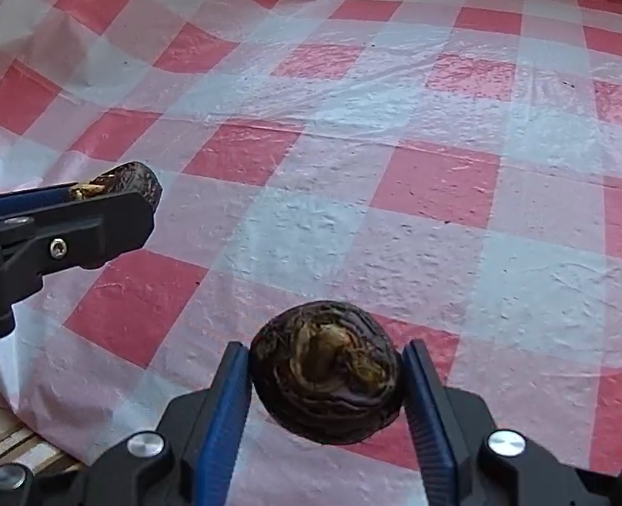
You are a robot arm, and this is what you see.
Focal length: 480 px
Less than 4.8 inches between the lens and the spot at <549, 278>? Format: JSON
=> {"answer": false}
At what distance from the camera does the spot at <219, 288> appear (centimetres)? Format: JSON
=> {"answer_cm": 20.8}
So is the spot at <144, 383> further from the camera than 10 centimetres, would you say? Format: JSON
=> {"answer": true}
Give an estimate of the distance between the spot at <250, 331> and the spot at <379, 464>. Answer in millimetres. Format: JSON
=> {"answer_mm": 75}
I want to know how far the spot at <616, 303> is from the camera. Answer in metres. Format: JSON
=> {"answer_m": 0.168}
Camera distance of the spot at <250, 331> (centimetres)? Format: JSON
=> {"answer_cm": 19.1}
